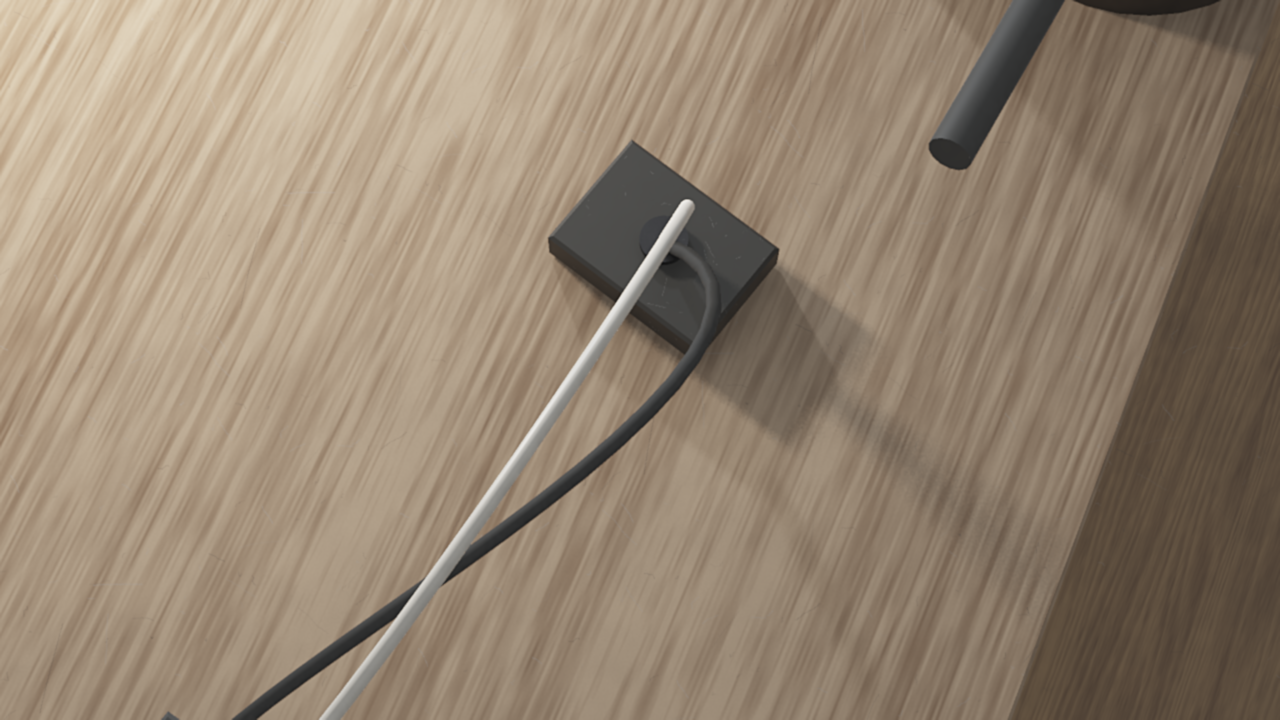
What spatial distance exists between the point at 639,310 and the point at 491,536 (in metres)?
0.23

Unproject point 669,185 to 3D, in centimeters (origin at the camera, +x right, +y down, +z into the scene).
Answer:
(1.5, -8.9, 116.5)

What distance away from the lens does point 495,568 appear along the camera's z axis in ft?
3.72

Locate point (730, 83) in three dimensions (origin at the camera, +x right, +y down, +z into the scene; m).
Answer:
(0.048, -0.147, 1.210)

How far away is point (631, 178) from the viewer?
1.17 m

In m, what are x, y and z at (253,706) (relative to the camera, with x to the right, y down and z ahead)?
(-0.169, 0.151, 0.991)

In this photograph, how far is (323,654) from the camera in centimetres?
97.6

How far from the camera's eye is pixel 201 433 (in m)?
1.15

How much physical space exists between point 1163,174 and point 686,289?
264 mm

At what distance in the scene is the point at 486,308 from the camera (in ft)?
3.85

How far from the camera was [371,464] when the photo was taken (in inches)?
45.25

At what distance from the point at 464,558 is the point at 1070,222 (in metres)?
0.41

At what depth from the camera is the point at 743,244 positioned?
45.50 inches

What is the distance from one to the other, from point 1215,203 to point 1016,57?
115.7 cm

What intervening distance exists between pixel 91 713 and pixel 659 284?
352 mm

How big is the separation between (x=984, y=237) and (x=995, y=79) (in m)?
0.14

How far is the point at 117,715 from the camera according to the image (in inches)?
43.81

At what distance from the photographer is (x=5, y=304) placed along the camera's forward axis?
1.17 metres

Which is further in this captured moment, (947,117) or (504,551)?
(504,551)

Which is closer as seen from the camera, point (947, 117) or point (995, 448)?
point (947, 117)
